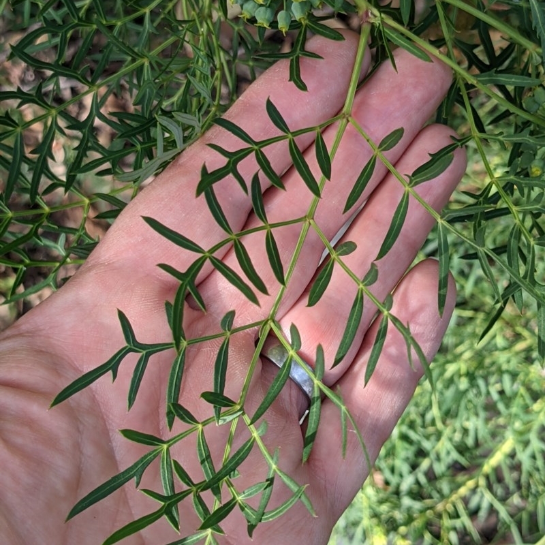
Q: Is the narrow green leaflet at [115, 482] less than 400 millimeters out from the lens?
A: yep
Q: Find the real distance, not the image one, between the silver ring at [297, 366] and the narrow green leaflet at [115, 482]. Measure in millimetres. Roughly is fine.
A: ~80 millimeters
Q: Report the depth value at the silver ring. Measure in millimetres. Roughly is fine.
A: ~281 millimeters
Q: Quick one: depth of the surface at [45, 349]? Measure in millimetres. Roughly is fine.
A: ~254 millimeters
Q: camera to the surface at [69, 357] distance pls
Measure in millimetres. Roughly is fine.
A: ~255 millimeters
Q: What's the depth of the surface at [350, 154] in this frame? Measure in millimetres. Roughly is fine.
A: ~274 millimeters
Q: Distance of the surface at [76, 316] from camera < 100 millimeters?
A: nope
